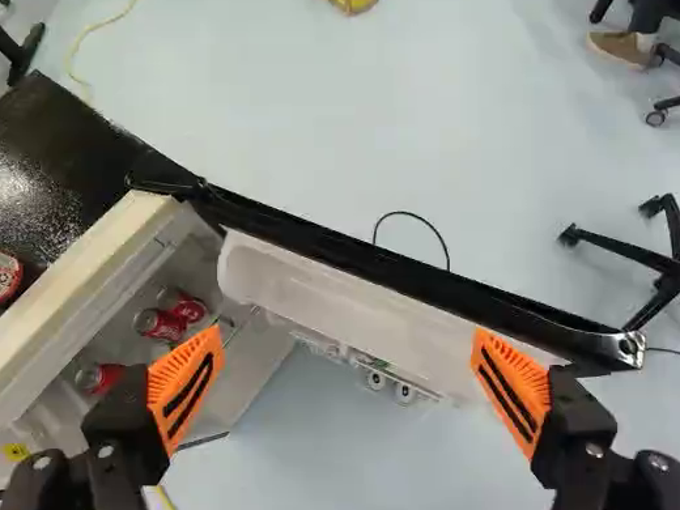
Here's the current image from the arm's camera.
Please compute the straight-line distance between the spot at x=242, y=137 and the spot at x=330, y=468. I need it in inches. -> That's roughly 55.2 inches.
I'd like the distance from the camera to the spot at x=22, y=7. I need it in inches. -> The spot at x=22, y=7 sits about 90.2 inches away.
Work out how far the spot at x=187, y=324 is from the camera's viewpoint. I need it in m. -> Close to 0.696 meters.
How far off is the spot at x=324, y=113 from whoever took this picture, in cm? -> About 151.8 centimeters from the camera.
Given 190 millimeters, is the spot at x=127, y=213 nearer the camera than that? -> No
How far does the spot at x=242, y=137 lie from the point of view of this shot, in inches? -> Roughly 59.4 inches.
